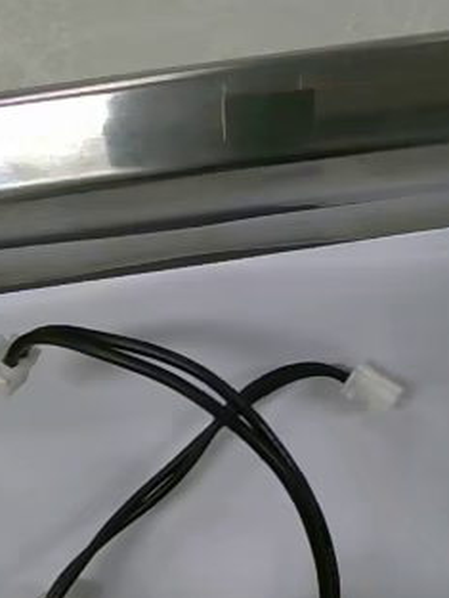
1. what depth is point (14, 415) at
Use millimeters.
124
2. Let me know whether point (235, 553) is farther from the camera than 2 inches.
Yes.
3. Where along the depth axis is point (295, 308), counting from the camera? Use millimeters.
121
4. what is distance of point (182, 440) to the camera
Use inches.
4.9
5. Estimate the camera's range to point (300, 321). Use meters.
0.121
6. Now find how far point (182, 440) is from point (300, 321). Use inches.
1.1
